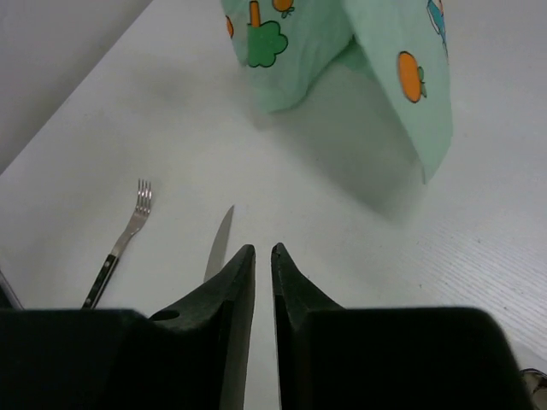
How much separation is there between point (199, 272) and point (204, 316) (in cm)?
30.3

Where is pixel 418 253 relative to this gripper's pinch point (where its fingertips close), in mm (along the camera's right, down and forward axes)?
(132, 21, 150)

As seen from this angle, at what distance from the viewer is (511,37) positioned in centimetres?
34.5

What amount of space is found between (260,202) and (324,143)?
3.72 inches

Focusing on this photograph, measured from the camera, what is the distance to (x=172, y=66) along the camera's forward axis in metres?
0.506

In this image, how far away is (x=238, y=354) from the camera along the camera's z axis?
0.095m

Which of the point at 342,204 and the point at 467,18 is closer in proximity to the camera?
the point at 342,204

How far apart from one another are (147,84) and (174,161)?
0.529 ft

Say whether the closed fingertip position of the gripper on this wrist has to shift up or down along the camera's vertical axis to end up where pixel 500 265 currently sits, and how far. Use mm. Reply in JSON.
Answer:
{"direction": "down", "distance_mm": 28}

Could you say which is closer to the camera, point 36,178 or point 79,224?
point 79,224

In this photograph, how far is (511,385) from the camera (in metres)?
0.029

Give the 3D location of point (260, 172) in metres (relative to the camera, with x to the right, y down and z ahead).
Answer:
(-0.017, -0.039, 0.383)

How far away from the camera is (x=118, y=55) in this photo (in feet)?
1.846

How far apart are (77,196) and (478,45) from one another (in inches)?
20.83

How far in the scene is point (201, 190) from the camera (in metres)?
0.402

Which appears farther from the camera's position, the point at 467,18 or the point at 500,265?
the point at 467,18

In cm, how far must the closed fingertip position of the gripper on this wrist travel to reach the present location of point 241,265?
3.5

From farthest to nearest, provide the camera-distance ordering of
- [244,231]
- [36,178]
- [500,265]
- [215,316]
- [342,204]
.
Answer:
[36,178] > [244,231] > [342,204] > [500,265] > [215,316]

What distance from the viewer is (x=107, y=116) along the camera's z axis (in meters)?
0.513

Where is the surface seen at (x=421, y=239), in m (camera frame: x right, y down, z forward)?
(0.131, 0.029, 0.302)

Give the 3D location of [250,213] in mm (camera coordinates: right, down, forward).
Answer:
(-26, 7, 369)

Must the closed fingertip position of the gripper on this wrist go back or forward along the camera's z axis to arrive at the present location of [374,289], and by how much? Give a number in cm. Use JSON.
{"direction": "forward", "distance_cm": 15.1}

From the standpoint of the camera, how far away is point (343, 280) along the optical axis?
1.023 feet

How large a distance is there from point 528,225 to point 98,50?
2.198ft

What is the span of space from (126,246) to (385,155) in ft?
1.043

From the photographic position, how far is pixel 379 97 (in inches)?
14.53

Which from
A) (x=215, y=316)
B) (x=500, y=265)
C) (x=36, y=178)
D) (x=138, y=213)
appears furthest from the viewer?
(x=36, y=178)
